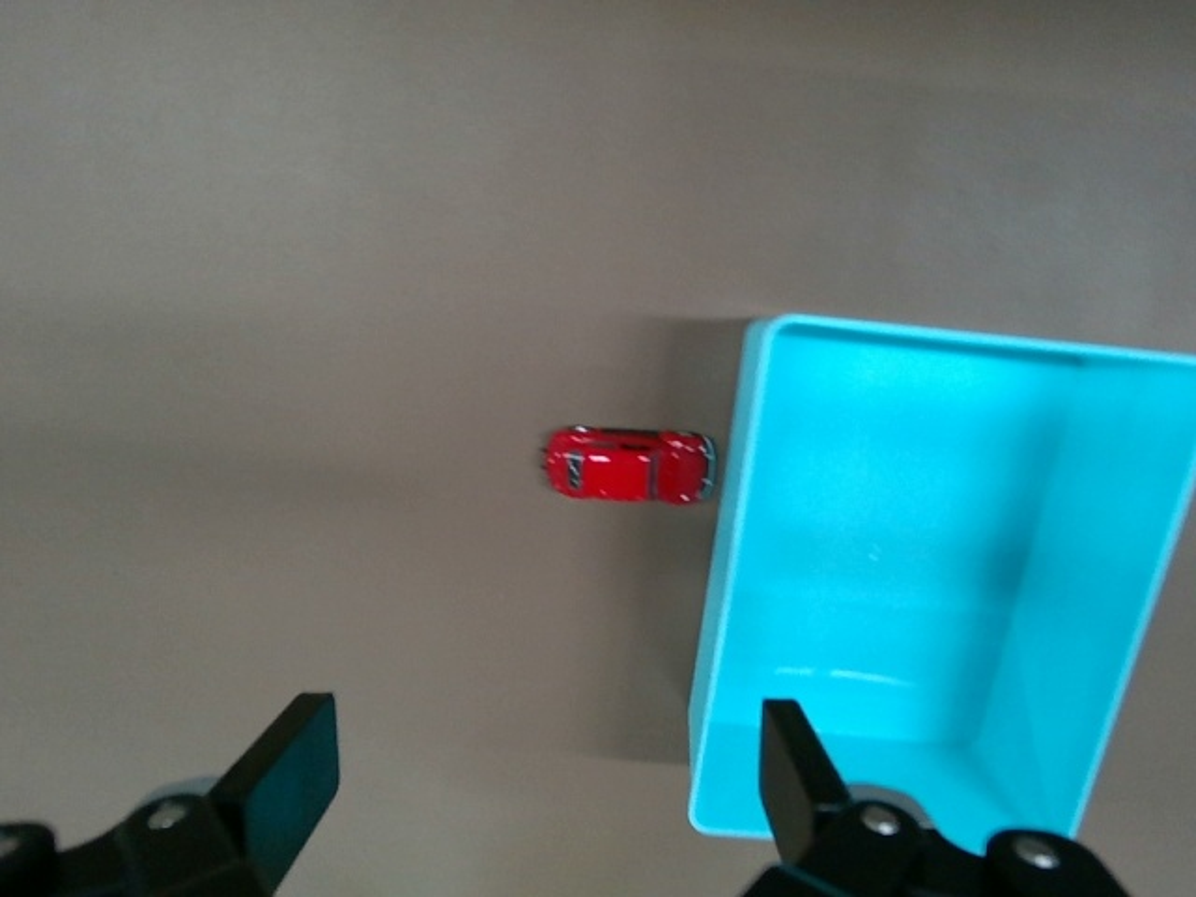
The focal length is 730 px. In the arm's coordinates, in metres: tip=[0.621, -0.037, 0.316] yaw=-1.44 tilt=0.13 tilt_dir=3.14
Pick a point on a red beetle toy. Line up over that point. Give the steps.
Red beetle toy: at (591, 462)
Going straight down, the gripper lands at: (587, 436)
Gap right in the picture ~ 0.003 m
Gap up in the picture ~ -0.011 m
Picture right, in the arm's axes = (cos(yaw), sin(yaw)) = (cos(-1.44), sin(-1.44)) = (0.130, -0.991)
Picture up, in the arm's axes = (-sin(yaw), cos(yaw)) = (0.991, 0.130)
Move = gap right * picture right + gap up * picture up = 0.003 * (0.130, -0.991) + (-0.011) * (0.991, 0.130) = (-0.011, -0.004) m
Target = tip + move = (0.621, -0.037) + (-0.011, -0.004) = (0.610, -0.041) m
Length of the move = sqrt((-0.011)**2 + (-0.004)**2) = 0.012 m
Lined up before the move (within 0.02 m)? 0.012 < 0.02, so yes
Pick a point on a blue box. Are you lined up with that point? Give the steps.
Blue box: at (953, 509)
Going straight down, the gripper lands at: (587, 436)
Gap right in the picture ~ 0.241 m
Gap up in the picture ~ -0.058 m
Picture right, in the arm's axes = (cos(yaw), sin(yaw)) = (cos(-1.44), sin(-1.44)) = (0.130, -0.991)
Picture up, in the arm's axes = (-sin(yaw), cos(yaw)) = (0.991, 0.130)
Move = gap right * picture right + gap up * picture up = 0.241 * (0.130, -0.991) + (-0.058) * (0.991, 0.130) = (-0.026, -0.246) m
Target = tip + move = (0.621, -0.037) + (-0.026, -0.246) = (0.595, -0.283) m
Length of the move = sqrt((-0.026)**2 + (-0.246)**2) = 0.247 m
Lined up (within 0.02 m)? 0.247 >= 0.02, so no
